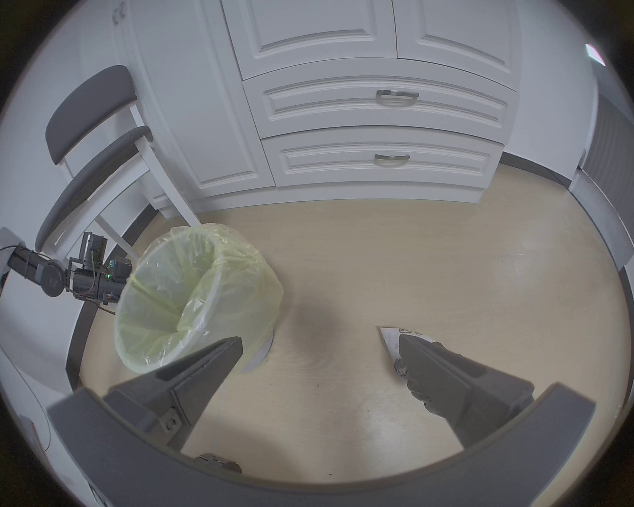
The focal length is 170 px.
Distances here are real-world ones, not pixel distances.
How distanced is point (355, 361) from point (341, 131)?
22.60 inches

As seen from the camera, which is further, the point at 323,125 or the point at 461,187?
the point at 461,187

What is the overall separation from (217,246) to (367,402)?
369 mm

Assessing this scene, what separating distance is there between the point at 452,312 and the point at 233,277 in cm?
44.5

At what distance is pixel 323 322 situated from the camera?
1.195ft

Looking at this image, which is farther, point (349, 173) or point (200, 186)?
point (200, 186)

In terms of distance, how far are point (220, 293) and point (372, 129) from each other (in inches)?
20.59

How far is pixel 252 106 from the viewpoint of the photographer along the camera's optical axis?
374 mm

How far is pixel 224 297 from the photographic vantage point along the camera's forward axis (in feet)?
0.572

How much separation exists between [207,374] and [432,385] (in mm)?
97

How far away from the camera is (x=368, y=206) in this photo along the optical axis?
0.582 m

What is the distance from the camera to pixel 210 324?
0.502 feet

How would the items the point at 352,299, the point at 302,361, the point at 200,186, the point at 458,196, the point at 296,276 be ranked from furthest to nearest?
the point at 200,186
the point at 458,196
the point at 296,276
the point at 352,299
the point at 302,361

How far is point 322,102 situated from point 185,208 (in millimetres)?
442

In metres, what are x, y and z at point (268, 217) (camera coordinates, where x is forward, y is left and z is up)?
(0.629, 0.180, 0.135)

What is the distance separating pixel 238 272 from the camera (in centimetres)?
20.0

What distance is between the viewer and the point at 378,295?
382mm

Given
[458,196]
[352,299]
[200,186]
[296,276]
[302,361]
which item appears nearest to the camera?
[302,361]

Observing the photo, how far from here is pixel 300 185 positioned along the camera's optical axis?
1.948ft

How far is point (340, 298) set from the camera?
0.393 m

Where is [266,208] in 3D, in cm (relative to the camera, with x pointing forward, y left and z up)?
(66.9, 20.2, 18.1)

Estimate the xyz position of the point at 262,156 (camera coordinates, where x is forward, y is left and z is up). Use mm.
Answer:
(509, 181, 320)

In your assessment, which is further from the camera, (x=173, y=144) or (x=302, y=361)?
(x=173, y=144)
